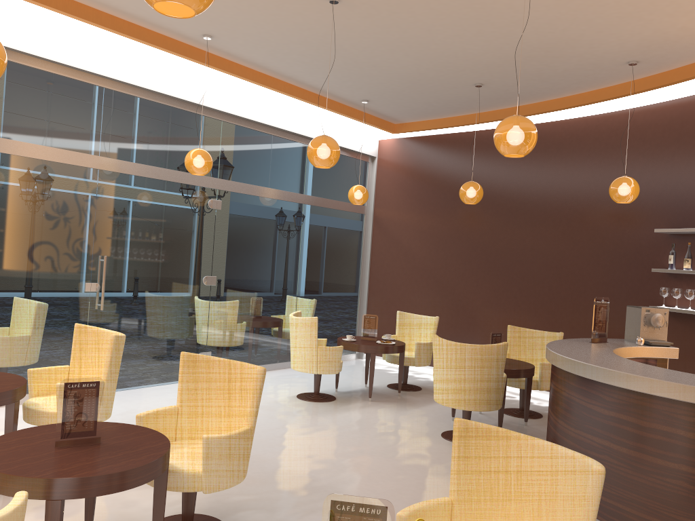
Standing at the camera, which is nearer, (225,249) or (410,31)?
(410,31)

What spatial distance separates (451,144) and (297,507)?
6.74 m

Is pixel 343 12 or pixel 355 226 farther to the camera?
pixel 355 226

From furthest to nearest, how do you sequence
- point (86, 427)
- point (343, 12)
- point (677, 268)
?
point (677, 268) > point (343, 12) > point (86, 427)

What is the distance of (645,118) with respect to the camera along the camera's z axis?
7255 mm

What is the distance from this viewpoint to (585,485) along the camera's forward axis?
2.24 meters

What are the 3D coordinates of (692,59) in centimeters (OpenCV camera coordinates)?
(356, -207, 620)

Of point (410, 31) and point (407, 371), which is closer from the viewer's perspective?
point (410, 31)

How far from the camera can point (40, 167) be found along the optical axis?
613cm

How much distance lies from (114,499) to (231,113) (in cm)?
524

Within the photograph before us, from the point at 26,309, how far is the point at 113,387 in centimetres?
216

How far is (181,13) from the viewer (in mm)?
2163

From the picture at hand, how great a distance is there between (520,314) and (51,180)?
6.18 m

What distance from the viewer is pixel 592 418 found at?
4087 millimetres

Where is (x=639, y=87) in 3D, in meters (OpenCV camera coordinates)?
(3.35, -1.98, 6.91)

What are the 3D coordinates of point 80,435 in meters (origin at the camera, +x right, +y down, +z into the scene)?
(-1.33, 0.87, 3.00)

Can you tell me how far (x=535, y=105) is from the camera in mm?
8174

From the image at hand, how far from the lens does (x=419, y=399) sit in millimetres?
7600

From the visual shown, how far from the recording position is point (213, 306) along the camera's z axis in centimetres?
793

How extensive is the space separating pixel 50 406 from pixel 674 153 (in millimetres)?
6824

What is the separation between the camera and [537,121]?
343 inches

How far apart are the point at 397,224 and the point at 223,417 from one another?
660cm

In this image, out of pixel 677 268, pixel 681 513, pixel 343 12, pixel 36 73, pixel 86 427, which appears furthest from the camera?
pixel 677 268
